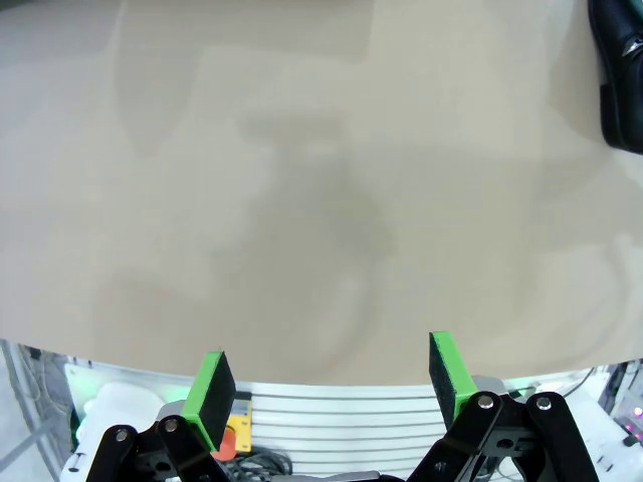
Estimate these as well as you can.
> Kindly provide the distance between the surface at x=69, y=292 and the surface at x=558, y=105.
545 millimeters
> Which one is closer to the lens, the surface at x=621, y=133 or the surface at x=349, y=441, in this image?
the surface at x=621, y=133
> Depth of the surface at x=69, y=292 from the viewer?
306 millimeters
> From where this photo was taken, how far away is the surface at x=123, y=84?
265 millimeters
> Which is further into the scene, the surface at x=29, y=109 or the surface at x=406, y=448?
the surface at x=406, y=448
